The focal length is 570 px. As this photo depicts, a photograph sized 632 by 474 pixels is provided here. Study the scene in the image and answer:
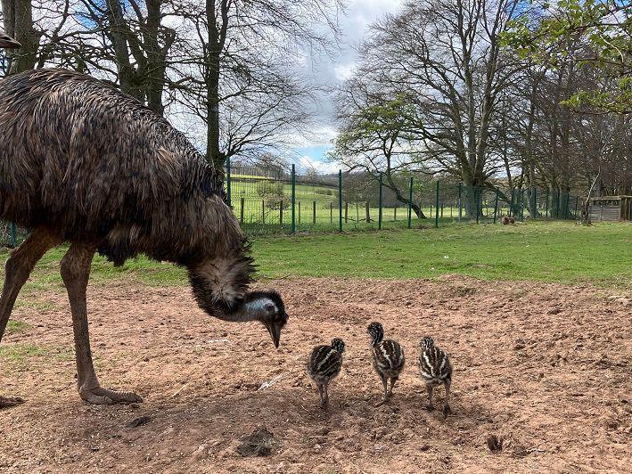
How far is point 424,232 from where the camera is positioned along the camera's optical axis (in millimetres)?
25094

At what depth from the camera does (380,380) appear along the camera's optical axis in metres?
5.08

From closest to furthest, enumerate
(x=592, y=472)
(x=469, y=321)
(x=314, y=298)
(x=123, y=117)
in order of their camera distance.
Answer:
(x=592, y=472)
(x=123, y=117)
(x=469, y=321)
(x=314, y=298)

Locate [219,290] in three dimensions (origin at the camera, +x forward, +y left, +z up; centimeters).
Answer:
(434, 74, -41)

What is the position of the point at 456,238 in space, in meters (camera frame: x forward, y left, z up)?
(22.00, -5.38, -0.05)

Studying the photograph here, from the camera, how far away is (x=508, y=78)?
114 ft

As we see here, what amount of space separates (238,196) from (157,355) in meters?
14.1

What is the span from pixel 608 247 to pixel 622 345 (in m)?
12.3

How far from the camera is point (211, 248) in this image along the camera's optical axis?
4211mm

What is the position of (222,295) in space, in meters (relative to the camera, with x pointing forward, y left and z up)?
(4.35, 0.72, -0.45)

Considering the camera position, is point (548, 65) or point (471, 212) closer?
point (548, 65)

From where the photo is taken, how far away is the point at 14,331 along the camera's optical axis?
6881 mm

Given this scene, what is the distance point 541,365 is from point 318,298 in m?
4.13

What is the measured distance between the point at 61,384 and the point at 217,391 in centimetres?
143

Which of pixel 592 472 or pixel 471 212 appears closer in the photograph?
pixel 592 472

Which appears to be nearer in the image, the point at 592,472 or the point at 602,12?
the point at 592,472

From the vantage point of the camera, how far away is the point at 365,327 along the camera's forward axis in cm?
712

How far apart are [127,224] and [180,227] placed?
1.19 ft

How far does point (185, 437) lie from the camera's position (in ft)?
12.0

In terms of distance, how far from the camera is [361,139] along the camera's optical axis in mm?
36939

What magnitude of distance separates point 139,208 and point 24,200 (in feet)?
2.50

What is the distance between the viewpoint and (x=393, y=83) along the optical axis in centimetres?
3615

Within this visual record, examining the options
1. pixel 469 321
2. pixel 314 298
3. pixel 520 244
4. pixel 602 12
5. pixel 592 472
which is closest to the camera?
pixel 592 472
